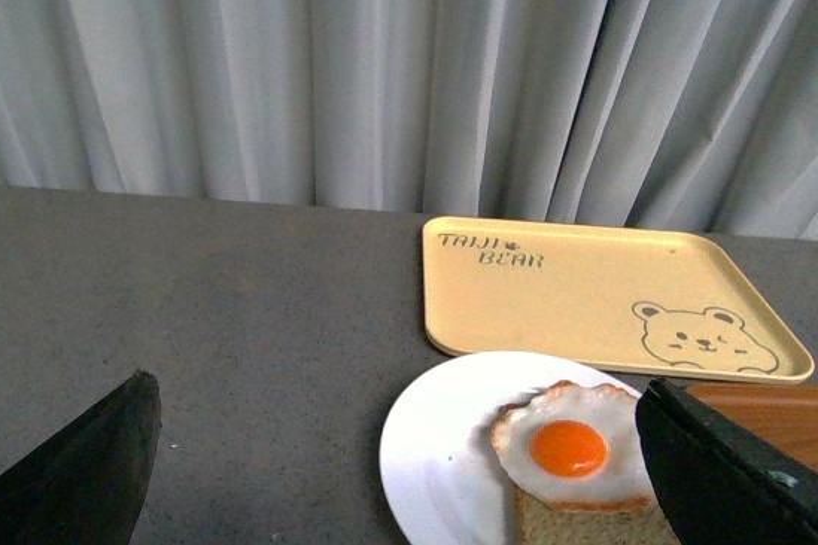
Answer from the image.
Query: How far forward, along the gripper's axis, is the plate at <438, 460> from the tips of the jaws?
Result: 19.0 cm
Query: Aligning with the plate at <438, 460>. Lateral correction? Vertical correction?
Result: 5.4 cm right; 22.7 cm down
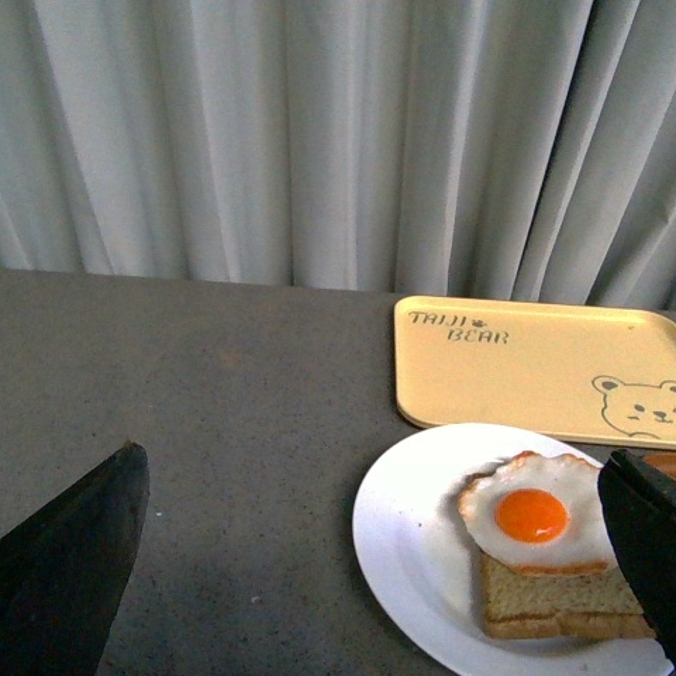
Query: How far forward, along the gripper's axis, is the plate at <411, 528> from the tips of the jaws?
Result: 19.0 cm
Query: Aligning with the plate at <411, 528>. Lateral correction? Vertical correction?
Result: 5.4 cm right; 22.8 cm down
